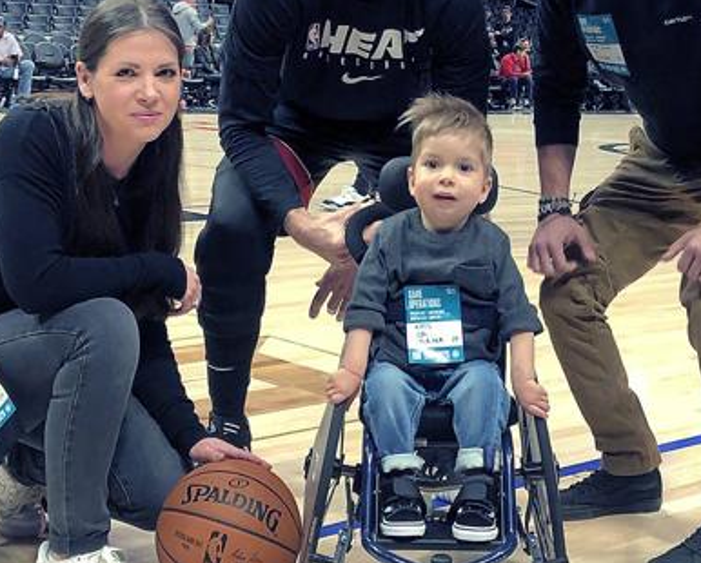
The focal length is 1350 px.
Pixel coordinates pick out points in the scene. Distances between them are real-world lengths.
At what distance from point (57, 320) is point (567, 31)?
4.83 feet

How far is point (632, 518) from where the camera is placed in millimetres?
3229

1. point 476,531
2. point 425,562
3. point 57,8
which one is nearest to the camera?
point 476,531

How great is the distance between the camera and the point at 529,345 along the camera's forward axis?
265cm

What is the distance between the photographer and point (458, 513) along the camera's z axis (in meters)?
2.44

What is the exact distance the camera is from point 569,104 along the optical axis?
11.0 feet

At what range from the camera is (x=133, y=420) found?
2807 mm

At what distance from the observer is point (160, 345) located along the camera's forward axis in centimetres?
293

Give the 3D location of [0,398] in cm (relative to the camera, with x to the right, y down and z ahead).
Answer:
(-66, 22, 259)

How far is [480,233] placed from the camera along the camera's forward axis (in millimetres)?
2772

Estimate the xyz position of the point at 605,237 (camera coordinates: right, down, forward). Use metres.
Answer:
(0.62, -0.11, 3.26)

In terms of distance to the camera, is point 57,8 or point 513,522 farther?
point 57,8

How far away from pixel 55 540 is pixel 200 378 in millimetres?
1771

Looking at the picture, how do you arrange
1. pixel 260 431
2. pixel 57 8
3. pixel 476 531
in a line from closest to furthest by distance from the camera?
pixel 476 531
pixel 260 431
pixel 57 8

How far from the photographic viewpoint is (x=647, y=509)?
10.7 feet

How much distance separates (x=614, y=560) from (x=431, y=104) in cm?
107

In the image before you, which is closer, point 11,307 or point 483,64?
point 11,307

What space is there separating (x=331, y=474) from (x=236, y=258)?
89 cm

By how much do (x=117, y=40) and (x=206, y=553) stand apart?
999mm

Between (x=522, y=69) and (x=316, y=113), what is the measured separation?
56.3 ft

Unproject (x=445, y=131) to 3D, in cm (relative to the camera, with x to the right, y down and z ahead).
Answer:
(19, -30, 267)

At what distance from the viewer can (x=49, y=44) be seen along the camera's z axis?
15394mm
